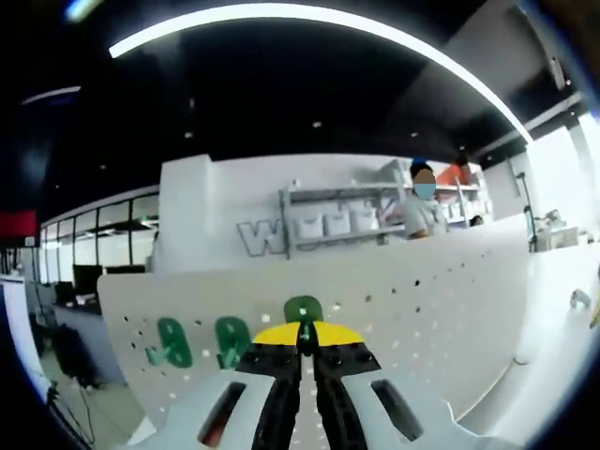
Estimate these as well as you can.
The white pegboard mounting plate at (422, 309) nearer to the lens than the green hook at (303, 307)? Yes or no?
No
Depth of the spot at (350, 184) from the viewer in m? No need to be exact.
2.3 m
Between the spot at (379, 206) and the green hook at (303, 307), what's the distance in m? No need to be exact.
3.0 m
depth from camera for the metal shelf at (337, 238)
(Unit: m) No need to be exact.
2.1 m
